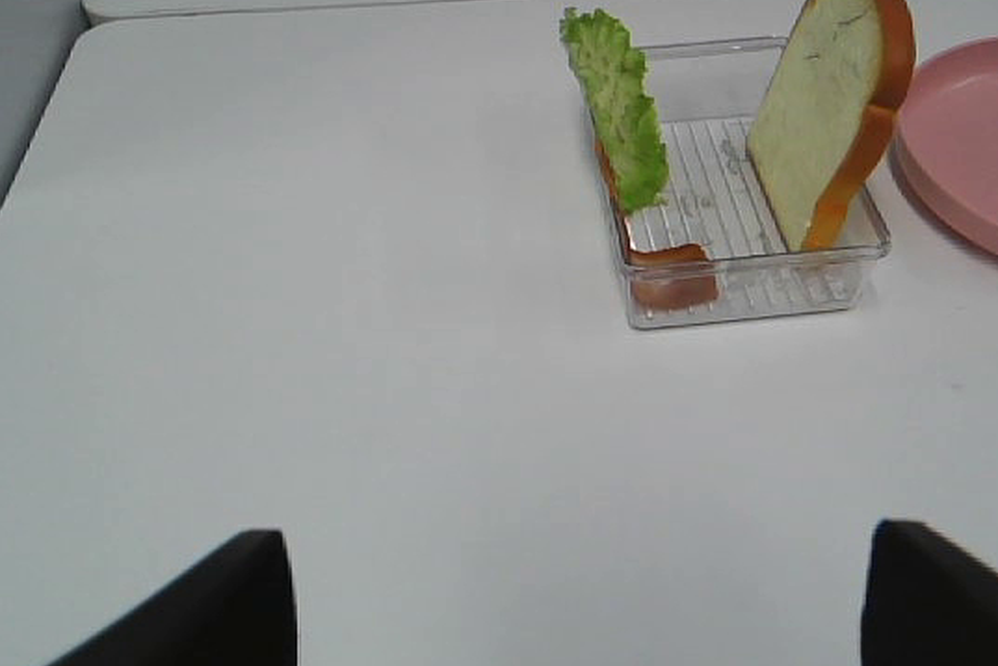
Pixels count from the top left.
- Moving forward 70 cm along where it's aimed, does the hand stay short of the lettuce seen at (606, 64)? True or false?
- False
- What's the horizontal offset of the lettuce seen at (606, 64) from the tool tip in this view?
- 0.023 m to the right, more or less.
